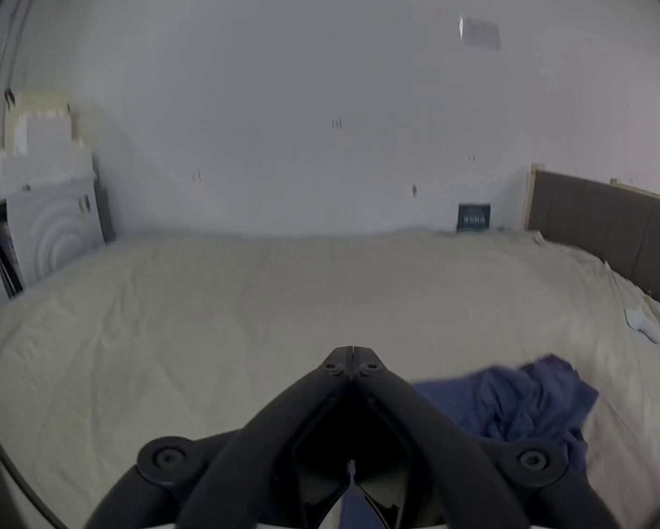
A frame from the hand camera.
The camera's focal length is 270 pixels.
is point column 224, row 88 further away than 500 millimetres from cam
Yes

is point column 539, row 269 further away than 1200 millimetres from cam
No

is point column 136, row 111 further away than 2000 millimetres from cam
No

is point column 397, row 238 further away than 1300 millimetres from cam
No

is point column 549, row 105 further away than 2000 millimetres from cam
No

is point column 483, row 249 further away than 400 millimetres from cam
Yes

